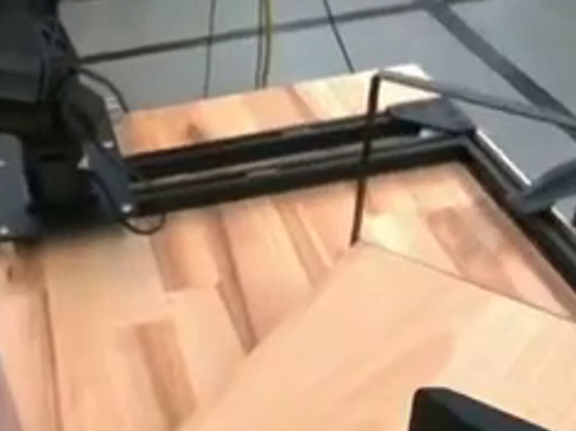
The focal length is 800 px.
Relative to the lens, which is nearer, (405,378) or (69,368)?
(405,378)

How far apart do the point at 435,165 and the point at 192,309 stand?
0.28 metres

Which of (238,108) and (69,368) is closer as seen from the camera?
(69,368)

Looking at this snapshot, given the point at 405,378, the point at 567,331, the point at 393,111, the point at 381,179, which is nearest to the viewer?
the point at 405,378

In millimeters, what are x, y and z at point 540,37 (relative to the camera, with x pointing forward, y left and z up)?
(2860, -781, 562)

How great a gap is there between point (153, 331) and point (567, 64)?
7.767 feet

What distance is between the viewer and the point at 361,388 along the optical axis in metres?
0.51

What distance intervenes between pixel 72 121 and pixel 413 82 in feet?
1.26

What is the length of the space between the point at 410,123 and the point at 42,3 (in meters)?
0.37

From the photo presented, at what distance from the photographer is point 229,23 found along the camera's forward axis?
2928mm

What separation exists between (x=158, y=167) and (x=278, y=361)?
29.0 centimetres

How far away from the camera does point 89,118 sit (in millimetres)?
650

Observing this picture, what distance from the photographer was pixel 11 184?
69.2cm

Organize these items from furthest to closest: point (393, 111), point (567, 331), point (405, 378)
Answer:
point (393, 111), point (567, 331), point (405, 378)

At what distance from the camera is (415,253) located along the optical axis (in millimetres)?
674

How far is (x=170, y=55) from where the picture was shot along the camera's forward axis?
8.928ft

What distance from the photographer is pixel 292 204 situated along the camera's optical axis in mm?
727

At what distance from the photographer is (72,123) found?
638 mm

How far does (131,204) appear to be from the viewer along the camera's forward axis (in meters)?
0.69

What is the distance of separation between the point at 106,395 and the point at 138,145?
0.32 m

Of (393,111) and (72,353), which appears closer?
(72,353)

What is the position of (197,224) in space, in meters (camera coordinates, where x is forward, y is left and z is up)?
(0.702, 0.081, -0.007)

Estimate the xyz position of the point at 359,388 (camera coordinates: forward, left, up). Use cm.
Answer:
(50.5, -4.1, -10.6)
